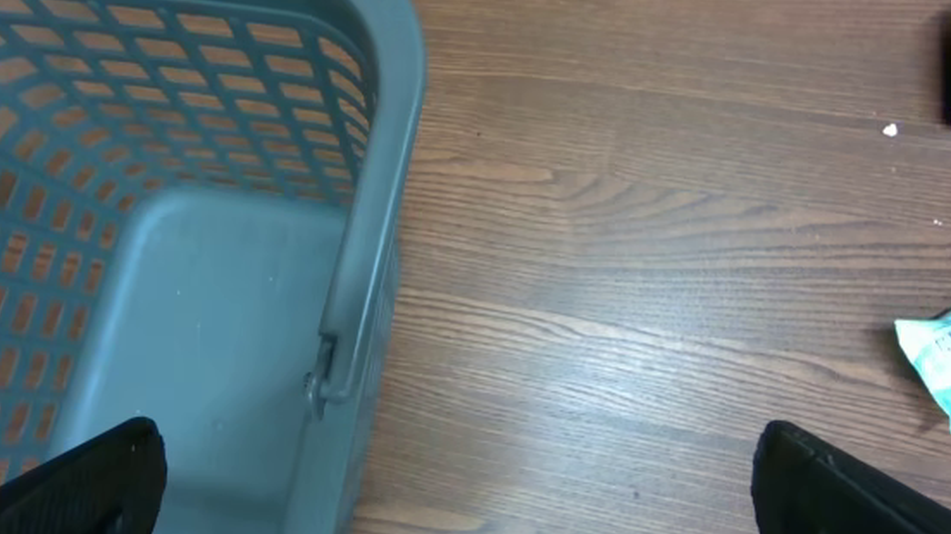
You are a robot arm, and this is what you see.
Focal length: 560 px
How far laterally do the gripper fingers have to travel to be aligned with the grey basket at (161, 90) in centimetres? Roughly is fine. 17 cm to the left
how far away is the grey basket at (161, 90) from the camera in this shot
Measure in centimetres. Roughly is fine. Approximately 32 cm
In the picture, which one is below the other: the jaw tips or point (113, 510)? Point (113, 510)
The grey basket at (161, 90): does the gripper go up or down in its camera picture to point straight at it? Up
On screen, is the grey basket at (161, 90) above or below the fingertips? Above
